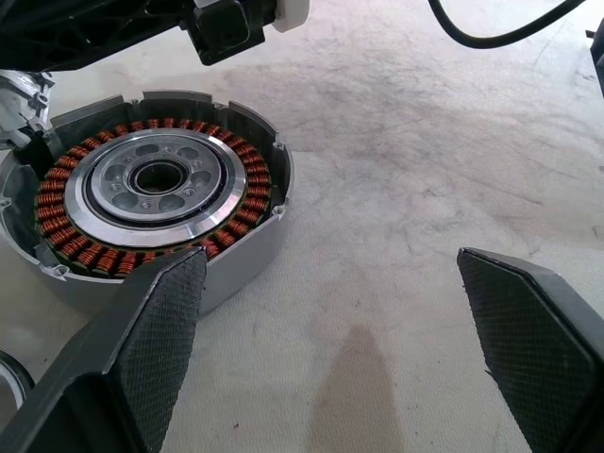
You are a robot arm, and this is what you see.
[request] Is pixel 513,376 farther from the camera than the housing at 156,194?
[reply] No
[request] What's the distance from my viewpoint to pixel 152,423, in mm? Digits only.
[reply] 67
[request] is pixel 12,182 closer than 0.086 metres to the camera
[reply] No
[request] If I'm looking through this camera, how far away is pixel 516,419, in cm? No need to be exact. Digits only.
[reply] 8
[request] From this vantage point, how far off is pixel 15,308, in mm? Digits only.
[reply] 115
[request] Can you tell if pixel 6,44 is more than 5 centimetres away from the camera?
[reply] Yes
